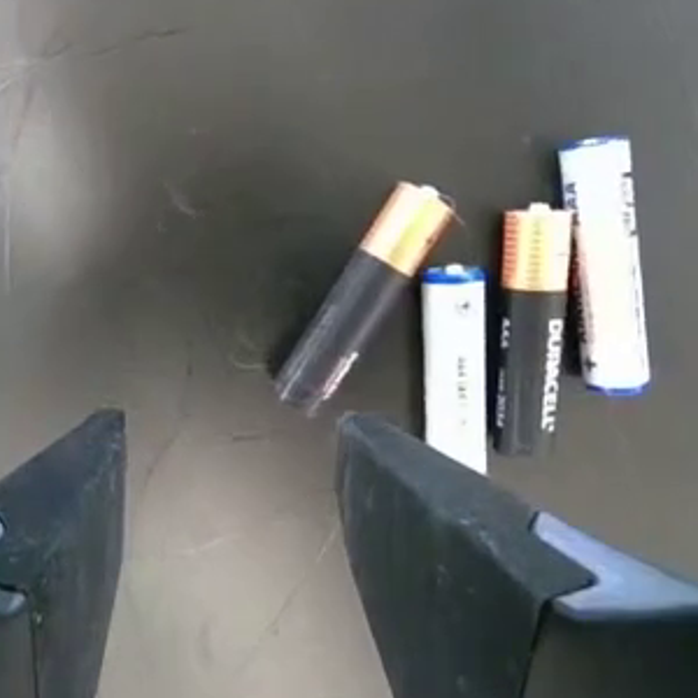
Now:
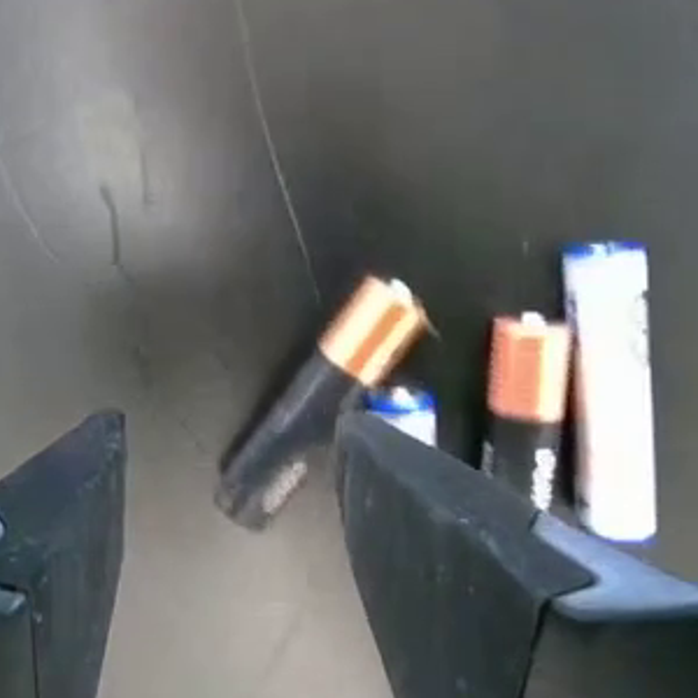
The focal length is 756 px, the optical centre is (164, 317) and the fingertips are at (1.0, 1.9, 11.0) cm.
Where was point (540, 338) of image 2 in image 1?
[546, 223]
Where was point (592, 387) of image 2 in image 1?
[591, 260]
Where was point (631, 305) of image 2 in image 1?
[621, 183]
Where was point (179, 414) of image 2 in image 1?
[221, 327]
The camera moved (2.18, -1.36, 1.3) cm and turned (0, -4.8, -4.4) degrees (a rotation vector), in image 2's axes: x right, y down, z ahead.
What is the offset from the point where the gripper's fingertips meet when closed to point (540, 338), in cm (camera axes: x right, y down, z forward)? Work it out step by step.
In image 1: (546, 223)
Lens distortion: small
Without the rotation = (546, 223) rotated by (0, 4.8, 4.4) degrees = (636, 252)
Disparity in x = 636 - 540 = 96 px
Pixels from centre = 636 - 164 = 472 px
Depth = (focal length * move right - pixels from centre * move ahead) / disparity = (756 * 2.18 - 472 * 1.3) / 96 = (1648.08 - 613.6) / 96 = 1034.48 / 96 = 10.8 cm
Right of the camera = (x - centre x) * depth / focal length = (540 - 164) * 10.8 / 756 = 5.4 cm
Down from the camera = (y - centre y) * depth / focal length = (338 - 317) * 10.8 / 756 = 0.3 cm
Offset = (right, down, depth) - fingertips = (5.4, 0.3, 10.8) - (1.0, 1.9, 11.0) = (4.4, -1.6, -0.2) cm
Between the fingers? maybe
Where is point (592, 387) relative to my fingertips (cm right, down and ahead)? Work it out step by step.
In image 1: (591, 260)
Lens distortion: small
Without the rotation = (591, 260) rotated by (0, 4.8, 4.4) degrees = (682, 294)
Disparity in y = 294 - 387 = -93 px
Pixels from centre = 294 - 317 = -23 px
Depth = (focal length * move down - pixels from centre * move ahead) / disparity = (756 * (-1.36) - (-23) * 1.3) / (-93) = (-1028.16 - (-29.9)) / (-93) = -998.26 / (-93) = 10.7 cm
Right of the camera = (x - centre x) * depth / focal length = (592 - 164) * 10.7 / 756 = 6.1 cm
Down from the camera = (y - centre y) * depth / focal length = (387 - 317) * 10.7 / 756 = 1.0 cm
Offset = (right, down, depth) - fingertips = (6.1, 1.0, 10.7) - (1.0, 1.9, 11.0) = (5.1, -0.9, -0.3) cm
Between the fingers? no
